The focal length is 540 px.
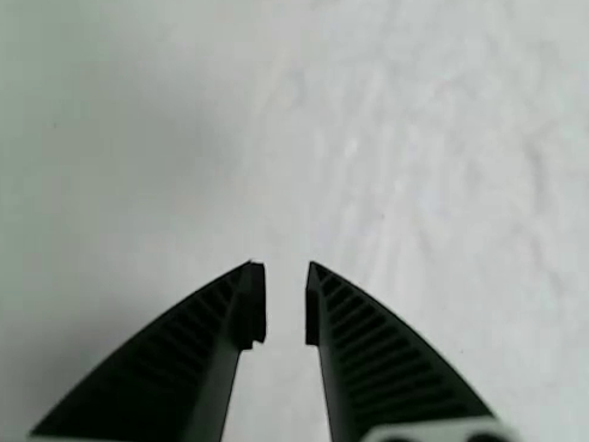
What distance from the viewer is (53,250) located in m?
0.20

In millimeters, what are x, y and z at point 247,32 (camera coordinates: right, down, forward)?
(-16, -65, 186)

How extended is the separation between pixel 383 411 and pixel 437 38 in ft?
0.43

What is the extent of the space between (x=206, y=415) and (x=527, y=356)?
13.1 centimetres

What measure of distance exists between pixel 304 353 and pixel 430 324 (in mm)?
45

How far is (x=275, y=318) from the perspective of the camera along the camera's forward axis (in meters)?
0.19

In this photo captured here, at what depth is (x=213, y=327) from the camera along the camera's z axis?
0.11m

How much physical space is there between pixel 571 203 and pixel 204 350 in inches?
5.33

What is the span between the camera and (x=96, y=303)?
20.3 cm

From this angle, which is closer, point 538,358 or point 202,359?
point 202,359

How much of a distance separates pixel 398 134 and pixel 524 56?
0.153 ft

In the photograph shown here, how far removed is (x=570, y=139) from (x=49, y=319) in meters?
0.19

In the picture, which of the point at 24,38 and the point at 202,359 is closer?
the point at 202,359

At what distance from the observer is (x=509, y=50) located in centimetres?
17.6

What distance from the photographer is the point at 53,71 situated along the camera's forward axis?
193mm

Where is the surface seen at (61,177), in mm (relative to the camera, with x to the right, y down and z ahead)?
(-86, -16, 198)

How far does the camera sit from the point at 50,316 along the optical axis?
0.674ft

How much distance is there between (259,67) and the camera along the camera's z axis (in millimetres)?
187

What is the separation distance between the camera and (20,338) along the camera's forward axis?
20.8 centimetres

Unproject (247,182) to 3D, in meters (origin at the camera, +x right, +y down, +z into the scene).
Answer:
(-0.017, -0.014, 0.191)
